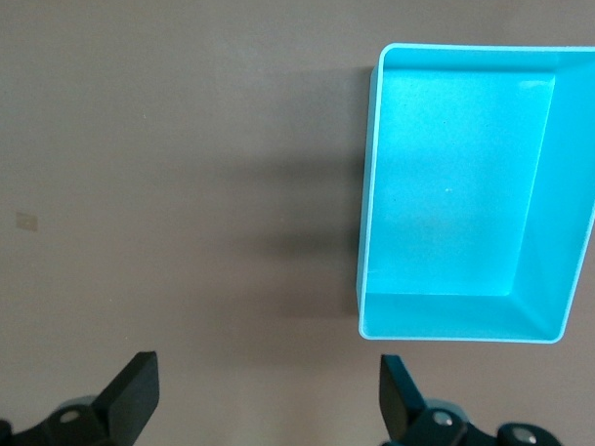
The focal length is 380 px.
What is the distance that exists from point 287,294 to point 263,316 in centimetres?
5.1

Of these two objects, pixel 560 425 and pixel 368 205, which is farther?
pixel 560 425

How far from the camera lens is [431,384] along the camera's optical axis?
0.57 m

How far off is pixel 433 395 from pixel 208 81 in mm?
558

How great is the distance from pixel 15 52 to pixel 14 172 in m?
0.15

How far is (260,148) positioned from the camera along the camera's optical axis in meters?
0.48

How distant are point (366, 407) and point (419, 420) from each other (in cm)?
54.3

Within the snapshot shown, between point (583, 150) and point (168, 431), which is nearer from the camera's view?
point (583, 150)

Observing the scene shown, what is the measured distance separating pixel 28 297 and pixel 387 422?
59.1 centimetres

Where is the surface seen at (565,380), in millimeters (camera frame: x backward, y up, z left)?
(-570, -241, -409)

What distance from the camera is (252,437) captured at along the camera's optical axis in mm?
609

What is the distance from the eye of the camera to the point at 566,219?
0.43 metres

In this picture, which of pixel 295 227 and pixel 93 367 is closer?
pixel 295 227

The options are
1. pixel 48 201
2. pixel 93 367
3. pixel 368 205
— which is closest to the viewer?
pixel 368 205

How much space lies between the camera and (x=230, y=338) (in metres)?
0.56

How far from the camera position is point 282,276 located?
1.737ft

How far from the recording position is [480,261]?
51.9 centimetres

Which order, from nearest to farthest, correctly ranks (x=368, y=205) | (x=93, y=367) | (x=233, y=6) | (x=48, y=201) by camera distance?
(x=368, y=205), (x=233, y=6), (x=48, y=201), (x=93, y=367)

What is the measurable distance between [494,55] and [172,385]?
0.61 meters

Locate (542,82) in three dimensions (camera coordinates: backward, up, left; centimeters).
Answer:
(-45.4, 17.0, -29.6)

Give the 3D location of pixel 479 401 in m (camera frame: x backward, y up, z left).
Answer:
(-0.583, -0.280, -0.284)

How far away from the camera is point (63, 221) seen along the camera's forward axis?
512mm

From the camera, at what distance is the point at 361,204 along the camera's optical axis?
0.50 m
